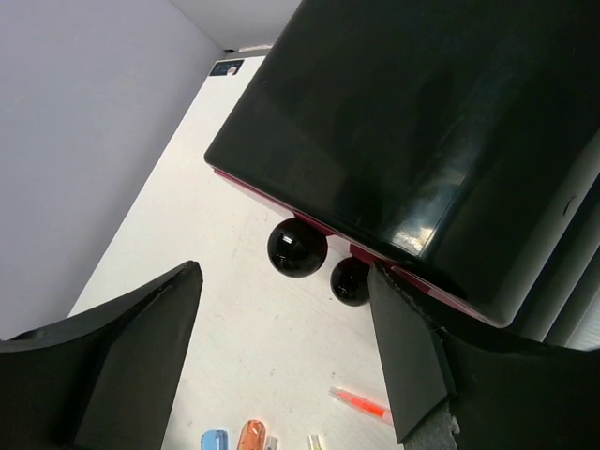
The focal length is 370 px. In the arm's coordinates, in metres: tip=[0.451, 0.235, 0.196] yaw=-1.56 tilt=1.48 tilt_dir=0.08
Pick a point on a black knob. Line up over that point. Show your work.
Black knob: at (296, 247)
Where the gripper would land: (284, 271)
Offset right in the image ≈ -0.006 m, after correcting for the viewing angle (in raw pixels, the point is right of the landing spot)
Offset up in the image ≈ 0.019 m
Image right, in the arm's axes = (cos(yaw), sin(yaw)) = (cos(-1.56), sin(-1.56)) = (0.011, -1.000)
Image up, in the arm's axes = (-sin(yaw), cos(yaw)) = (1.000, 0.011)
Move = offset right × image right + offset up × image up = -0.006 × (0.011, -1.000) + 0.019 × (1.000, 0.011) = (0.019, 0.006) m
New position = tip + move = (0.451, 0.235) + (0.019, 0.006) = (0.470, 0.241) m
Length of the move = √(0.019² + 0.006²) = 0.01992 m
Lined up to begin with (within 0.02 m)? 0.01992 < 0.02, so yes
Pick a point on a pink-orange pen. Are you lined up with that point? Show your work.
Pink-orange pen: at (363, 405)
Where the gripper would land: (284, 271)
Offset right in the image ≈ -0.062 m, after correcting for the viewing angle (in raw pixels, the point is right of the landing spot)
Offset up in the image ≈ -0.028 m
Image right, in the arm's axes = (cos(yaw), sin(yaw)) = (cos(-1.56), sin(-1.56)) = (0.011, -1.000)
Image up, in the arm's axes = (-sin(yaw), cos(yaw)) = (1.000, 0.011)
Move = offset right × image right + offset up × image up = -0.062 × (0.011, -1.000) + (-0.028) × (1.000, 0.011) = (-0.029, 0.062) m
New position = tip + move = (0.451, 0.235) + (-0.029, 0.062) = (0.422, 0.297) m
Length of the move = √((-0.029)² + 0.062²) = 0.068 m
Lined up (within 0.02 m)? 0.068 ≥ 0.02, so no
